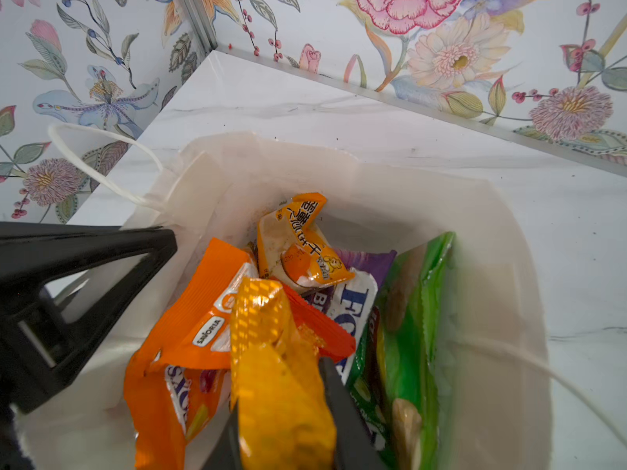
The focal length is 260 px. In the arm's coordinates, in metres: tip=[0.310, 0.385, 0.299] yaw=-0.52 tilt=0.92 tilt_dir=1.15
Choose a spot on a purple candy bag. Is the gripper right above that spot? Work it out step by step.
Purple candy bag: at (355, 297)
Spot straight below the gripper: (287, 372)
Error right in the picture ≈ 0.035 m
Error up in the picture ≈ 0.039 m
Picture right, in the arm's axes = (cos(yaw), sin(yaw)) = (cos(-0.52), sin(-0.52)) = (0.868, -0.497)
Picture up, in the arm's axes = (-sin(yaw), cos(yaw)) = (0.497, 0.868)
Move = error right * picture right + error up * picture up = 0.035 * (0.868, -0.497) + 0.039 * (0.497, 0.868) = (0.050, 0.016) m
Target = tip + move = (0.310, 0.385) + (0.050, 0.016) = (0.360, 0.401) m
Distance to move = sqrt(0.050^2 + 0.016^2) = 0.052 m
Lined up (within 0.02 m)? 0.052 >= 0.02, so no
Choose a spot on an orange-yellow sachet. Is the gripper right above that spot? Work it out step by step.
Orange-yellow sachet: at (273, 366)
Spot straight below the gripper: (287, 372)
Error right in the picture ≈ 0.000 m
Error up in the picture ≈ 0.002 m
Picture right, in the arm's axes = (cos(yaw), sin(yaw)) = (cos(-0.52), sin(-0.52)) = (0.868, -0.497)
Picture up, in the arm's axes = (-sin(yaw), cos(yaw)) = (0.497, 0.868)
Move = error right * picture right + error up * picture up = 0.000 * (0.868, -0.497) + 0.002 * (0.497, 0.868) = (0.001, 0.002) m
Target = tip + move = (0.310, 0.385) + (0.001, 0.002) = (0.311, 0.387) m
Distance to move = sqrt(0.001^2 + 0.002^2) = 0.002 m
Lined up (within 0.02 m)? 0.002 < 0.02, so yes
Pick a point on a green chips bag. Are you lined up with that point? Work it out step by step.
Green chips bag: at (412, 325)
Spot straight below the gripper: (287, 372)
Error right in the picture ≈ 0.070 m
Error up in the picture ≈ 0.021 m
Picture right, in the arm's axes = (cos(yaw), sin(yaw)) = (cos(-0.52), sin(-0.52)) = (0.868, -0.497)
Picture up, in the arm's axes = (-sin(yaw), cos(yaw)) = (0.497, 0.868)
Move = error right * picture right + error up * picture up = 0.070 * (0.868, -0.497) + 0.021 * (0.497, 0.868) = (0.071, -0.017) m
Target = tip + move = (0.310, 0.385) + (0.071, -0.017) = (0.381, 0.368) m
Distance to move = sqrt(0.071^2 + (-0.017)^2) = 0.073 m
Lined up (within 0.02 m)? 0.073 >= 0.02, so no
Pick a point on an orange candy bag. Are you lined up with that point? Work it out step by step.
Orange candy bag: at (188, 325)
Spot straight below the gripper: (287, 372)
Error right in the picture ≈ -0.055 m
Error up in the picture ≈ 0.018 m
Picture right, in the arm's axes = (cos(yaw), sin(yaw)) = (cos(-0.52), sin(-0.52)) = (0.868, -0.497)
Picture up, in the arm's axes = (-sin(yaw), cos(yaw)) = (0.497, 0.868)
Move = error right * picture right + error up * picture up = -0.055 * (0.868, -0.497) + 0.018 * (0.497, 0.868) = (-0.039, 0.043) m
Target = tip + move = (0.310, 0.385) + (-0.039, 0.043) = (0.271, 0.428) m
Distance to move = sqrt((-0.039)^2 + 0.043^2) = 0.058 m
Lined up (within 0.02 m)? 0.058 >= 0.02, so no
